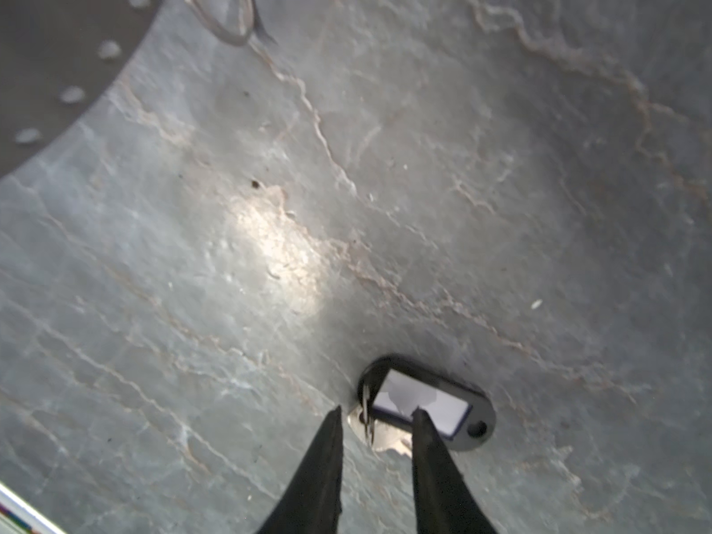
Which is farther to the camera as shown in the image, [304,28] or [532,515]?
[532,515]

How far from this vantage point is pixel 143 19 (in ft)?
0.26

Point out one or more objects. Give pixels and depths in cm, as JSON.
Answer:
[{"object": "black-tag key", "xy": [435, 404], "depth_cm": 9.9}]

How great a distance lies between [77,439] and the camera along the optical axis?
12.8 centimetres

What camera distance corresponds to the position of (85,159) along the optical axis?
3.62 inches

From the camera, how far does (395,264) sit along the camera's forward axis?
0.09m

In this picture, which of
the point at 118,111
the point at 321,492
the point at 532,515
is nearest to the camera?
the point at 321,492

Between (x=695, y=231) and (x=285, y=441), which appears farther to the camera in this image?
(x=285, y=441)

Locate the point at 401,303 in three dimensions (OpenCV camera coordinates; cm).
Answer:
(1.5, 1.0, 9.3)

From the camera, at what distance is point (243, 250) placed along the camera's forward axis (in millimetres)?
94

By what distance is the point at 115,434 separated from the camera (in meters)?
0.12

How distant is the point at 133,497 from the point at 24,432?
0.05 metres

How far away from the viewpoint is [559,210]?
0.259ft

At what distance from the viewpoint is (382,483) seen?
0.380 feet

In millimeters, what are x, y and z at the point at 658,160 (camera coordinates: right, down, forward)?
(79, -26, 72)

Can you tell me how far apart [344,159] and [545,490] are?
5.11 inches

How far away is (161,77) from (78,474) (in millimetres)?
150

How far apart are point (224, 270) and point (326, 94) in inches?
2.28
